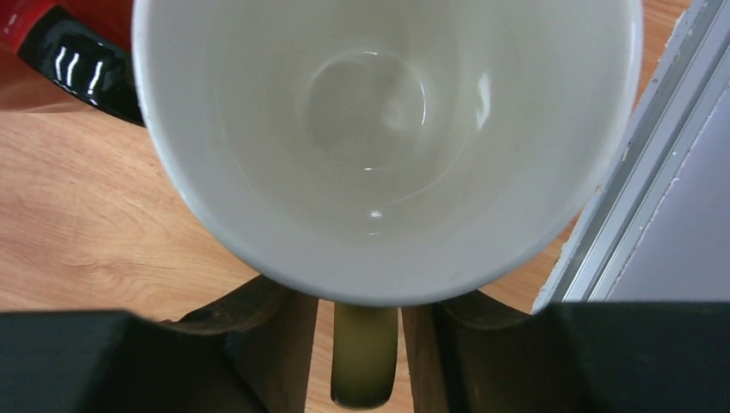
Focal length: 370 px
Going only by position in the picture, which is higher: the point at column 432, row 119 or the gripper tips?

the point at column 432, row 119

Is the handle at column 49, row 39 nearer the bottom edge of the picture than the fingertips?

no

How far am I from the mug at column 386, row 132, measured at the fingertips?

5.0 cm

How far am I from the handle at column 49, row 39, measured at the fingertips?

10.8 cm

